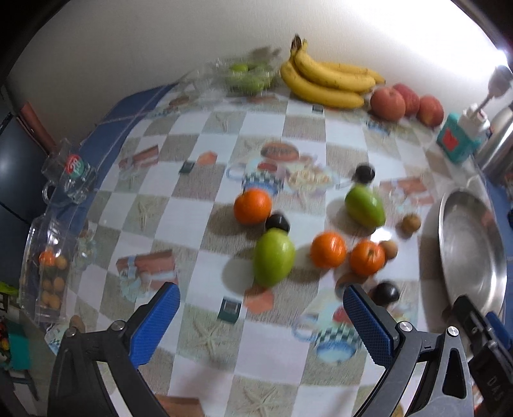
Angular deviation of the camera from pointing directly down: 29 degrees
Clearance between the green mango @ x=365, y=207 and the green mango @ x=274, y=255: 77 mm
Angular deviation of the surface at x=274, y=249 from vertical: 85 degrees
